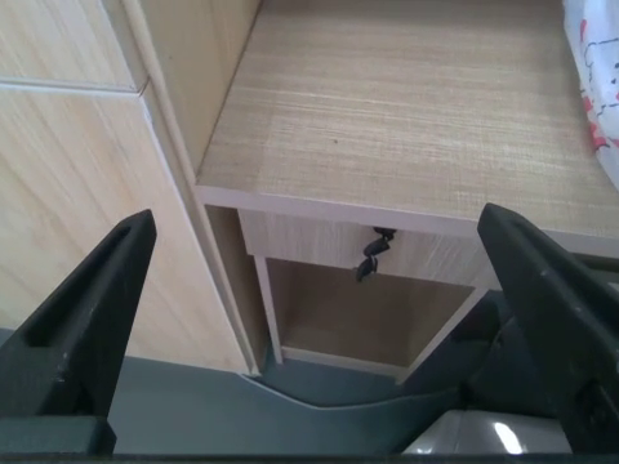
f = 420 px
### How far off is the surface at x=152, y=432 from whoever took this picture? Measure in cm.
approximately 90cm

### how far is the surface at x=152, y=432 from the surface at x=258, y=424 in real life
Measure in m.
approximately 0.23m

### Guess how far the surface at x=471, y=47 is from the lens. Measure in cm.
approximately 48cm

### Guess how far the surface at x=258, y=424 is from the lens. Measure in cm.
approximately 91cm

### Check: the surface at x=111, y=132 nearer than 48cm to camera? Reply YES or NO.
YES

